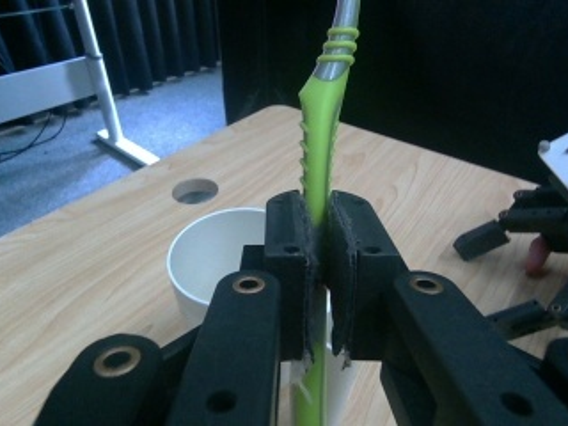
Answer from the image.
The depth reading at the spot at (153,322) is 28.1 centimeters.
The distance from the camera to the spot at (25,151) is 161.8 centimeters.
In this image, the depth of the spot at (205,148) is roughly 48.9 centimeters.
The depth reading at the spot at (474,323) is 6.2 centimeters.
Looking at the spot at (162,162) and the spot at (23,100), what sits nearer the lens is the spot at (162,162).
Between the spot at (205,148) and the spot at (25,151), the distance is 152.0 centimeters.
